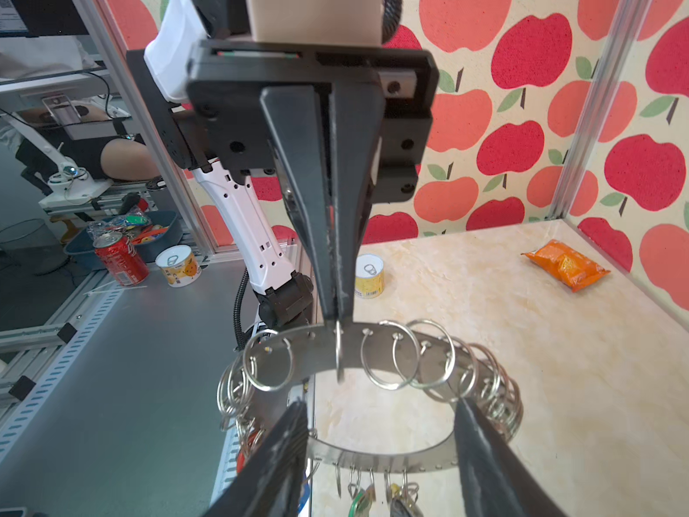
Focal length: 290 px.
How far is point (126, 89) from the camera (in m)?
0.567
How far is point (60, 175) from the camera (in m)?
0.987
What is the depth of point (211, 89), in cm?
10.5
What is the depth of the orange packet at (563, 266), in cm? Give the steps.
True span ≈ 8.0 cm
Endpoints: (556, 278), (574, 249)
Span in pixels = √((574 - 556)² + (278 - 249)²) = 34 px
Depth = focal length · true span / span in pixels = 290 · 8.0 / 34 = 68.2 cm
